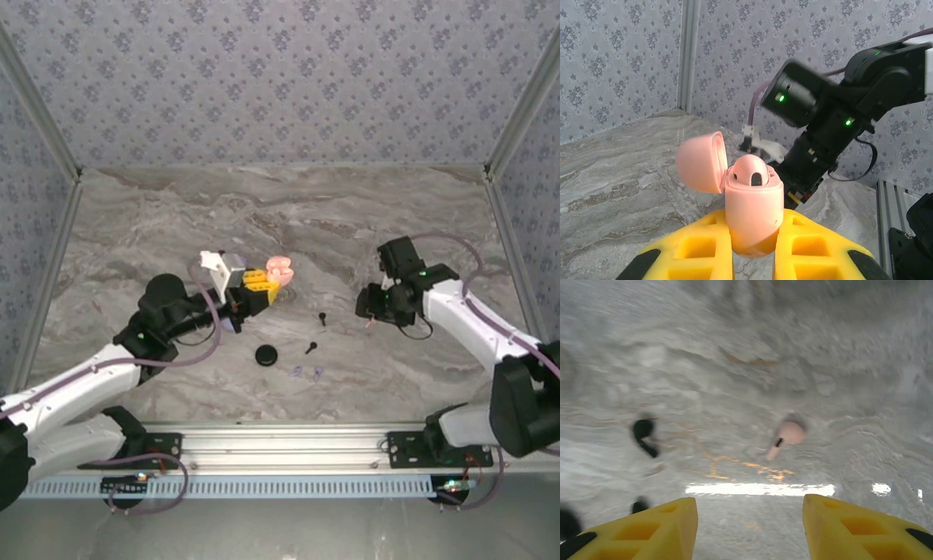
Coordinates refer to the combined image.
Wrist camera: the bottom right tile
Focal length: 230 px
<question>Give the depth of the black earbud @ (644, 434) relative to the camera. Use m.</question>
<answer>0.178 metres</answer>
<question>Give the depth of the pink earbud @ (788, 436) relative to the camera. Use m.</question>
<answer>0.145 metres</answer>
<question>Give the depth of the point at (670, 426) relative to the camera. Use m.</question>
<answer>0.178 metres</answer>
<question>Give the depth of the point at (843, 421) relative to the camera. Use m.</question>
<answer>0.144 metres</answer>
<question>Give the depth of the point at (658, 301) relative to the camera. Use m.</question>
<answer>0.160 metres</answer>
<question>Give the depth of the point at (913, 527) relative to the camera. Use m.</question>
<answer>0.065 metres</answer>
